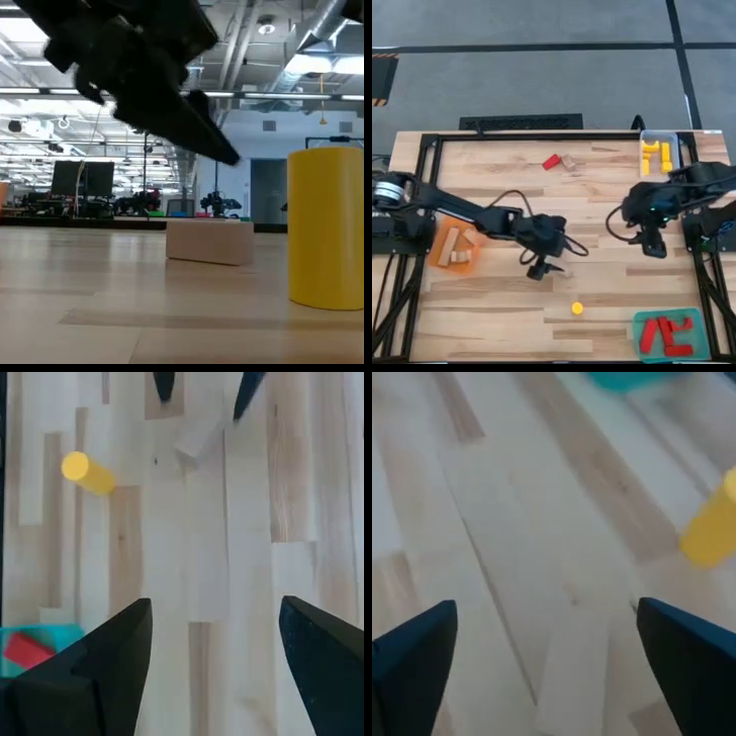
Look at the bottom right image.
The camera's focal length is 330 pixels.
To get my fingers lined up with the yellow cylinder at (731, 515), which way and how far do I move sideways? Give it in m. Answer in JSON. Count right as positive. Answer: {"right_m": 0.100}
Check the wrist cam and decide if the hand goes up or down to aim at the yellow cylinder at (731, 515). Answer in JSON. Answer: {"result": "up"}
how far in front of the tool tip is the yellow cylinder at (731, 515), along the approach
Give it in m. Answer in JSON. Answer: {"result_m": 0.068}
